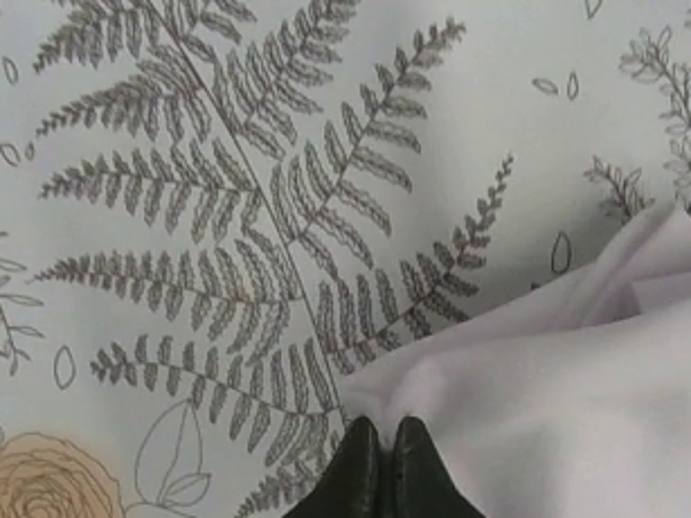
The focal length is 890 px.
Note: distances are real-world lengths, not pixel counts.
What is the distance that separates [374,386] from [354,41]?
0.070 meters

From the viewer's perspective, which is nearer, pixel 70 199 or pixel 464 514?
pixel 464 514

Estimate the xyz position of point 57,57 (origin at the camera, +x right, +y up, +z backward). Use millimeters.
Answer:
(-58, 41, -186)

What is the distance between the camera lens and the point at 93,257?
190mm

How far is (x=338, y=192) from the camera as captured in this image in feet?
0.605

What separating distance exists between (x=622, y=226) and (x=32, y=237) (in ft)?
0.405

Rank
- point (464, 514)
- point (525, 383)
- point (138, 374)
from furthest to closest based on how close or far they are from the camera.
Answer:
point (138, 374) → point (525, 383) → point (464, 514)

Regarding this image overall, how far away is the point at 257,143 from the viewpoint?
18.5 centimetres

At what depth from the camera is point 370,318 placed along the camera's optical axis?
0.187 meters

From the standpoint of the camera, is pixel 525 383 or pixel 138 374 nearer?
pixel 525 383

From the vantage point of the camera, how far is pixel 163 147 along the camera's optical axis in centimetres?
18.6

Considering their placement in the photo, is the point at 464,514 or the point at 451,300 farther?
the point at 451,300

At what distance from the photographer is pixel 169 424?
193 mm

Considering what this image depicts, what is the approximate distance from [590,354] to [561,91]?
0.053 meters

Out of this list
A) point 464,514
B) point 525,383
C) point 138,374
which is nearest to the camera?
point 464,514

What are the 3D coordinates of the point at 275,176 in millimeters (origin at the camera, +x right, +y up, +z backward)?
(-14, 17, -185)

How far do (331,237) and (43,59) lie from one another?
69 millimetres

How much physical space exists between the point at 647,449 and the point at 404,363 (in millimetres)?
53

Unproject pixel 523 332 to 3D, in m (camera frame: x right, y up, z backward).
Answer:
(0.036, -0.015, -0.178)

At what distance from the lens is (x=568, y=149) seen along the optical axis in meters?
0.179

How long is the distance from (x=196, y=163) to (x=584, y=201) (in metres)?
0.080

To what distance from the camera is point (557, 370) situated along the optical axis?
0.169 metres

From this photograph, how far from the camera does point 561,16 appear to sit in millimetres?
177
